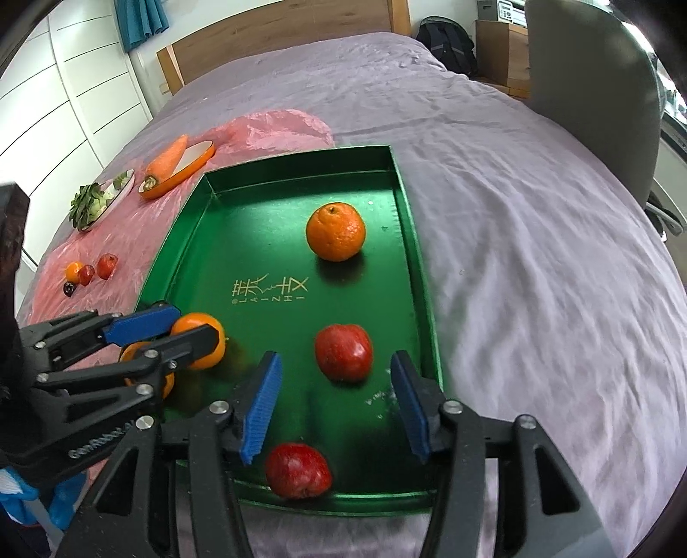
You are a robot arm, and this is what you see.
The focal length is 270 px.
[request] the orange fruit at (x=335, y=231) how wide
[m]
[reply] 0.041 m
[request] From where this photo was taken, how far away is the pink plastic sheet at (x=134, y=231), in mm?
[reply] 289 mm
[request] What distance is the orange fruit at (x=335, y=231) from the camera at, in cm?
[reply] 17.5 cm
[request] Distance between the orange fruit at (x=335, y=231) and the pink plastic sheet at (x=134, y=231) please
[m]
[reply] 0.309 m
